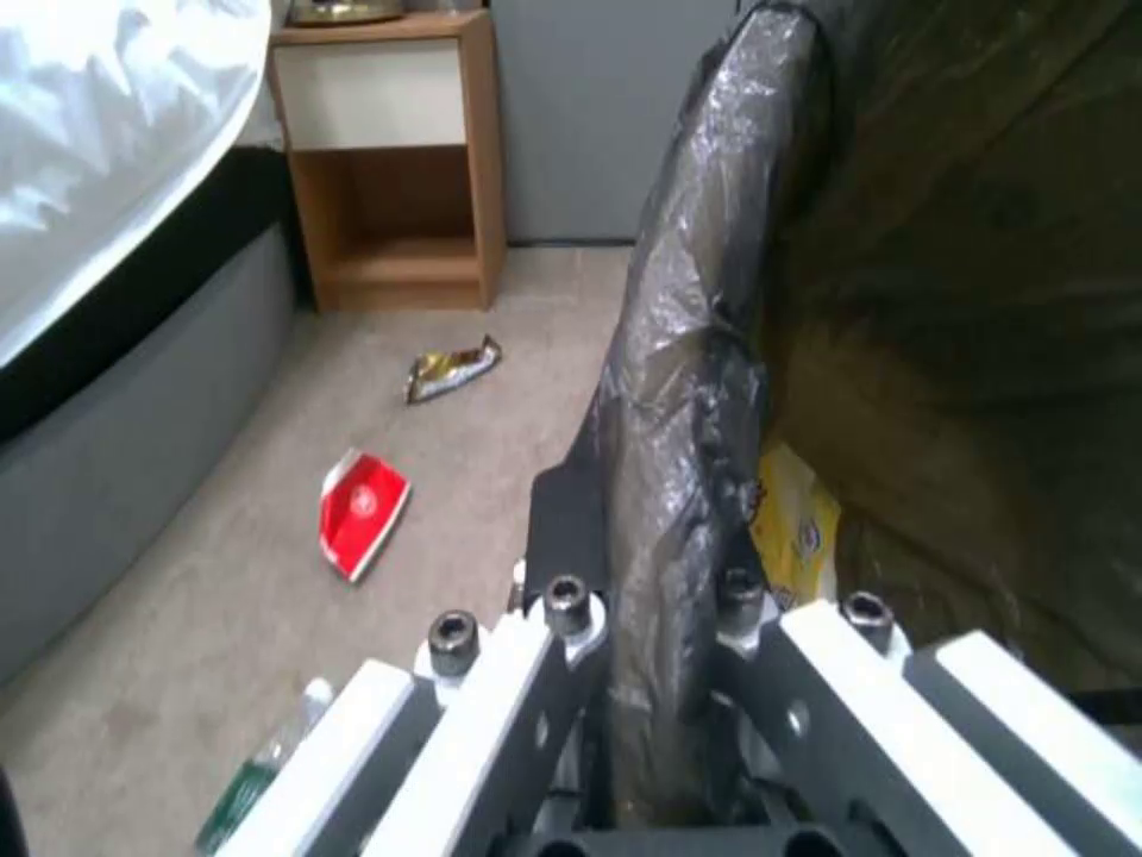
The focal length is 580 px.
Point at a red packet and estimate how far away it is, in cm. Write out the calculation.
Location: (363, 489)
Opposite edges: (327, 558), (382, 461)
Span in pixels = √((382 - 327)² + (558 - 461)²) = 112 px
Real span ≈ 14.3 cm
Distance from the camera = focal length · real span / span in pixels = 580 · 14.3 / 112 = 74.1 cm
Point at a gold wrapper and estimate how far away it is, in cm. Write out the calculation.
Location: (438, 373)
Opposite edges: (407, 384), (500, 347)
Span in pixels = √((500 - 407)² + (384 - 347)²) = 100 px
Real span ≈ 18.9 cm
Distance from the camera = focal length · real span / span in pixels = 580 · 18.9 / 100 = 109.6 cm
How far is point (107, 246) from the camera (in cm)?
70.7
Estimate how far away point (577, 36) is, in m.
1.320
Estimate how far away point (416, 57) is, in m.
1.063
